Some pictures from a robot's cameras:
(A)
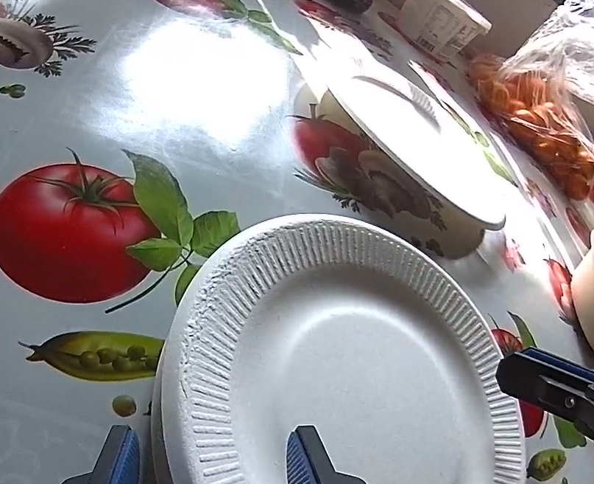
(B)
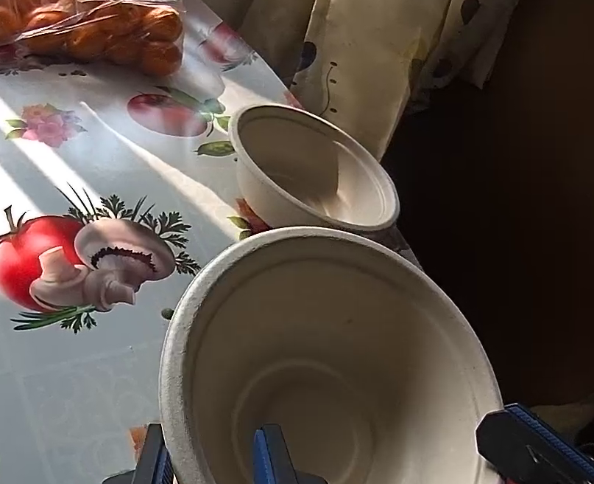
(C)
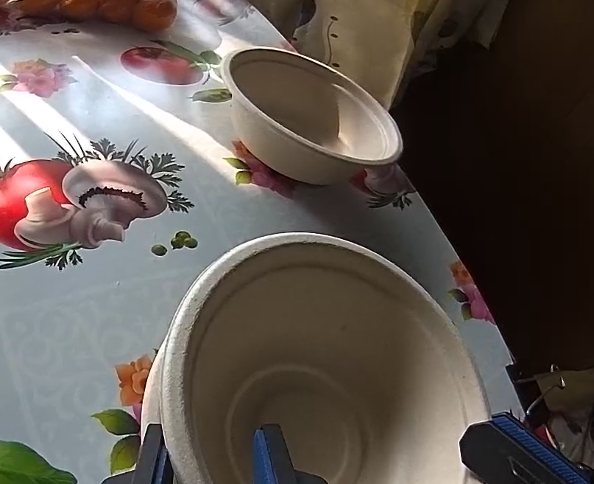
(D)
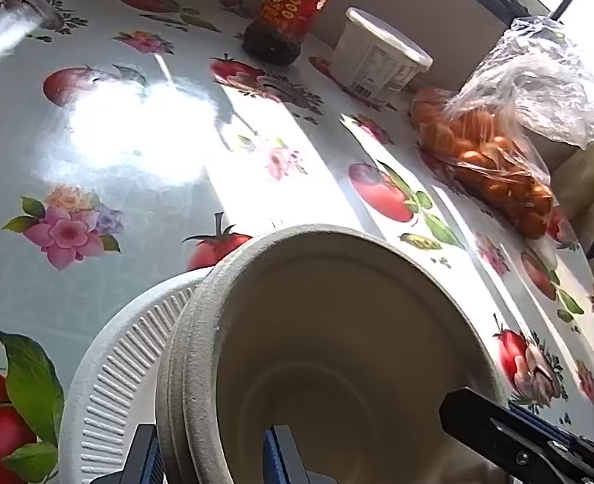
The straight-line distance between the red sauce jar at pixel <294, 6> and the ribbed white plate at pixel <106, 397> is 43 cm.
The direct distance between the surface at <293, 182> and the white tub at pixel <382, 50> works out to 26 cm.
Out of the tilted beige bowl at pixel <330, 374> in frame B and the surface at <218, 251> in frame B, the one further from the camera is the surface at <218, 251> in frame B.
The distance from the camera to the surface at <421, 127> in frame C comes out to 100 cm.
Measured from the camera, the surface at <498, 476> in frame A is 17 cm away.
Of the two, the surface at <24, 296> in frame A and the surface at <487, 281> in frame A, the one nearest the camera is the surface at <24, 296> in frame A.
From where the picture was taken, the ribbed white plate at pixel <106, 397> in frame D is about 14 cm away.
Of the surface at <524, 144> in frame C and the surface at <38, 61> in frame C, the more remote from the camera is the surface at <524, 144> in frame C.
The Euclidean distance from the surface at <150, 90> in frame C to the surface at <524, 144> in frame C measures 80 cm.
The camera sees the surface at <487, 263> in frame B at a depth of 93 cm.
